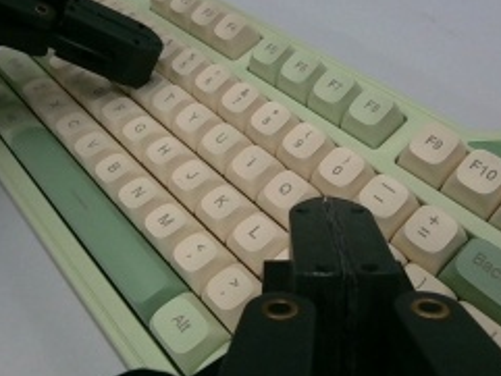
Of the keyboard and the green space bar, which lies nearer to the camera? Return JSON. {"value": "green space bar"}
I need the width of the green space bar. In inches, please. Return JSON. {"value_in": 0.7}
